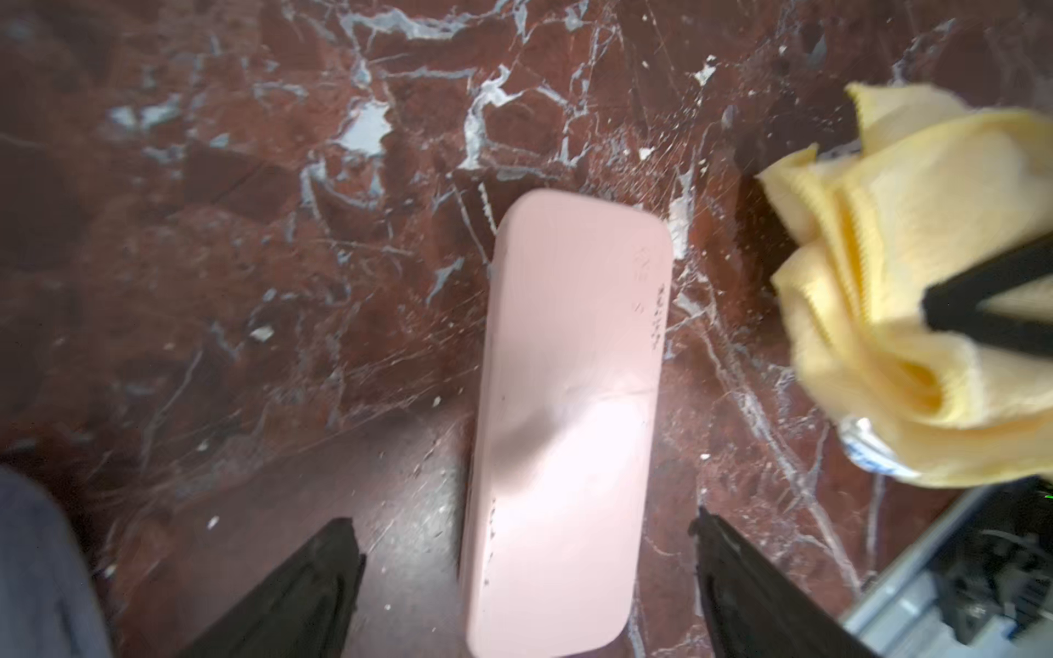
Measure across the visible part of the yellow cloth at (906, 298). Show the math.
Actual span ≈ 13.7 cm
Edge pixels: (906, 86), (906, 466)
Apparent span = 466 - 86 = 380 px
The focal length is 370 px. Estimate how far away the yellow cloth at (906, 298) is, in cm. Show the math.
Depth = focal length * actual span / apparent span = 370 * 13.7 / 380 = 13.3 cm
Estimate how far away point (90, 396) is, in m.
0.118
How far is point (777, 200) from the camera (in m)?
0.165
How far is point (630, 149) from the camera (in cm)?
16.9
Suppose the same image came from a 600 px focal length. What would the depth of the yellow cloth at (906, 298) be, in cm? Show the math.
Depth = focal length * actual span / apparent span = 600 * 13.7 / 380 = 21.6 cm
